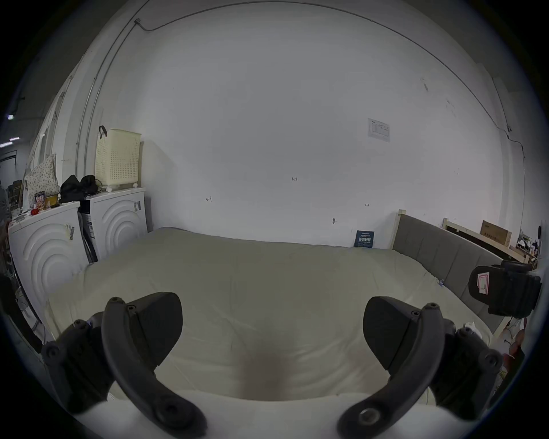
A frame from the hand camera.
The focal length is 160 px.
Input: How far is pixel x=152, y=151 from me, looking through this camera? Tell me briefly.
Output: From where the picture was taken, pixel x=152, y=151 is about 111.1 centimetres away.
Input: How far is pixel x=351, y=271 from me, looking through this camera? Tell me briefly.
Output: From where the picture was taken, pixel x=351, y=271 is about 80.7 centimetres away.
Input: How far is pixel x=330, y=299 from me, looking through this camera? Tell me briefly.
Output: From where the picture was taken, pixel x=330, y=299 is about 58.5 centimetres away.
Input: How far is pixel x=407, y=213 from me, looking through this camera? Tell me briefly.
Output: From where the picture was taken, pixel x=407, y=213 is about 115.4 centimetres away.
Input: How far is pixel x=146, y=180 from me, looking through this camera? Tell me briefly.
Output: From where the picture was taken, pixel x=146, y=180 is about 117.5 centimetres away.
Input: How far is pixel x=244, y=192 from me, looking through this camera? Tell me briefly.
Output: From where the picture was taken, pixel x=244, y=192 is about 117.7 centimetres away.
